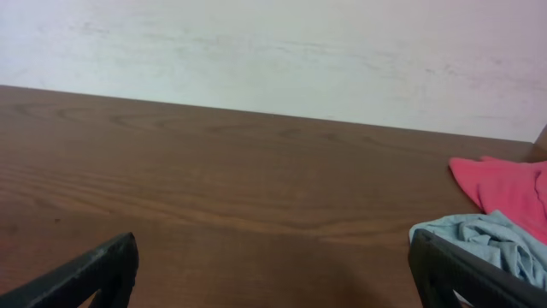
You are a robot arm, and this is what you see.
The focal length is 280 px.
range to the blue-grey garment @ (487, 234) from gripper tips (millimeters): 313
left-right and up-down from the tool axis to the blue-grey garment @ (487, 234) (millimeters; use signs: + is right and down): 232, 132
